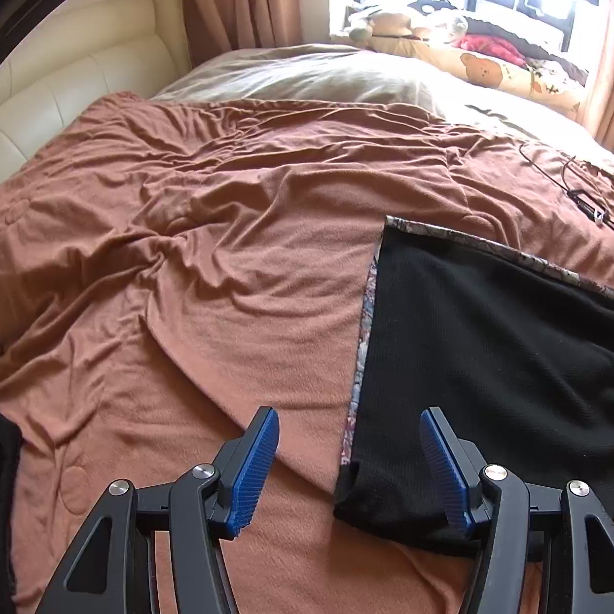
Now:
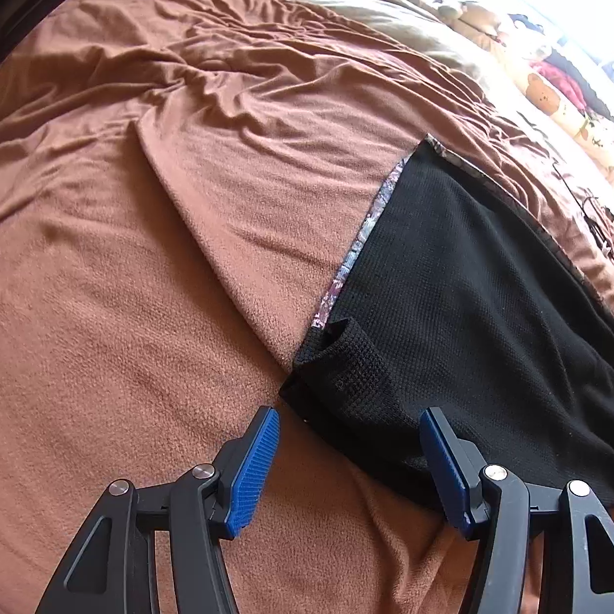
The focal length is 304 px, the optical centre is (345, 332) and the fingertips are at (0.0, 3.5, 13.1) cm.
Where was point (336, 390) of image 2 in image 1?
[363, 512]
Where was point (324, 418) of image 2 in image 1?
[364, 525]
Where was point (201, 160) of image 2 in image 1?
[213, 343]
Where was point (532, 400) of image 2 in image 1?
[541, 441]
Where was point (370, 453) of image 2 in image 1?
[404, 535]
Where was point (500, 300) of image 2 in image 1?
[497, 364]
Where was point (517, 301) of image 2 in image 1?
[513, 355]
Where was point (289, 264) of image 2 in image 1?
[312, 416]
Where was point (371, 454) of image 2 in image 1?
[405, 535]
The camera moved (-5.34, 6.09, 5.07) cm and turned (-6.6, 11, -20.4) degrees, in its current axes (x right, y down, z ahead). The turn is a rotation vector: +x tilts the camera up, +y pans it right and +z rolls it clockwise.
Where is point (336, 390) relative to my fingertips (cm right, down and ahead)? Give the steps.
Same point in image 1: (363, 512)
Lens distortion: too large to triangulate
Estimated depth ≈ 12.8 cm
Right of the camera = (x − centre x) × depth ÷ focal length = (336 − 345) × 12.8 ÷ 304 = -0.4 cm
Down from the camera = (y − centre y) × depth ÷ focal length = (390 − 332) × 12.8 ÷ 304 = 2.4 cm
From the fingertips = (right, down, depth) − fingertips = (-0.4, 2.4, 12.8) − (0.0, 3.5, 13.1) = (-0.4, -1.1, -0.3) cm
If I closed now, would that point be between the fingertips? maybe
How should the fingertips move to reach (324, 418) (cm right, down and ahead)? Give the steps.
Same point in image 1: (364, 525)
Lens distortion: too large to triangulate
Estimated depth ≈ 13.9 cm
Right of the camera ≈ -1.0 cm
Down from the camera ≈ 4.1 cm
From the fingertips = (right, down, depth) − fingertips = (-1.0, 4.1, 13.9) − (0.0, 3.5, 13.1) = (-1.0, 0.6, 0.8) cm
If I closed now, would that point be between the fingertips? maybe
